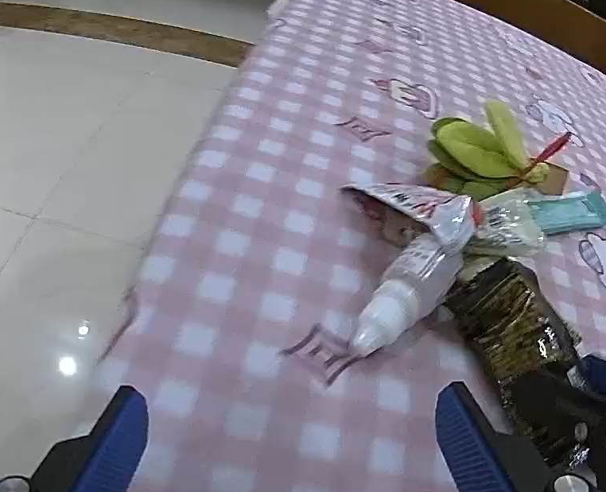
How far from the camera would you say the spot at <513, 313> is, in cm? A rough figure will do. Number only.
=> 19
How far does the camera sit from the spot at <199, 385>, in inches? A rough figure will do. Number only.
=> 6
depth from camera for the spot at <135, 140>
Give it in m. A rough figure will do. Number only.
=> 1.36
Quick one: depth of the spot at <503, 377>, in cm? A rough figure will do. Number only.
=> 18
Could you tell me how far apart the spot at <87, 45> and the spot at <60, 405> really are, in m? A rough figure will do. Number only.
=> 1.47
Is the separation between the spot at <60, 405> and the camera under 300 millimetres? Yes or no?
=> no
